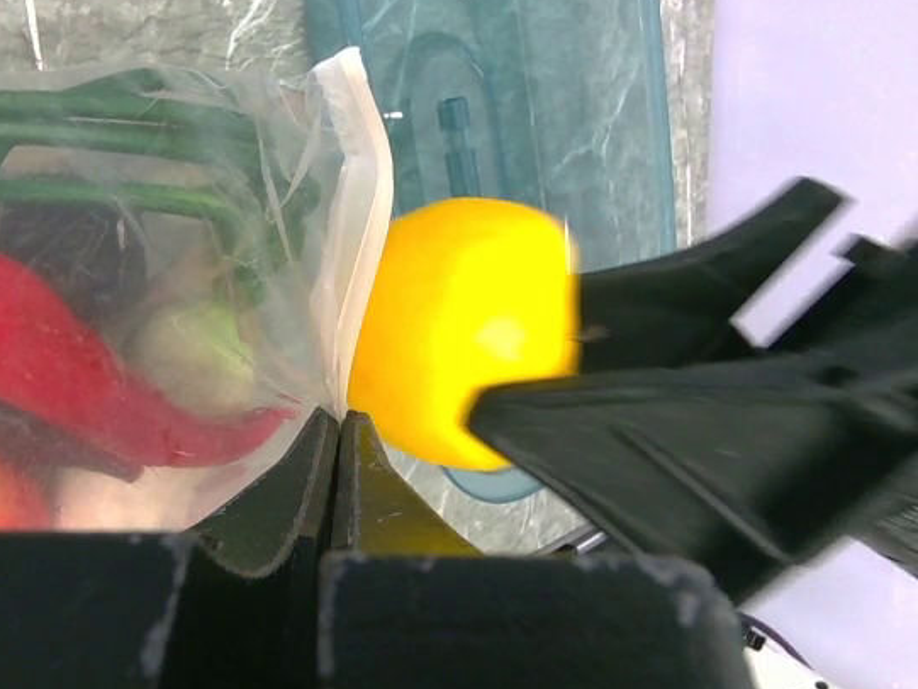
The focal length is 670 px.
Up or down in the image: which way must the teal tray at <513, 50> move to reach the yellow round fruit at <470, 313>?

down

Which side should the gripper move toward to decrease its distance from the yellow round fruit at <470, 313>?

right

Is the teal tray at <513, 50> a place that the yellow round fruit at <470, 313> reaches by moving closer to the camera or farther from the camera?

farther

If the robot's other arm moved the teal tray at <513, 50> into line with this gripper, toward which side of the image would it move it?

left

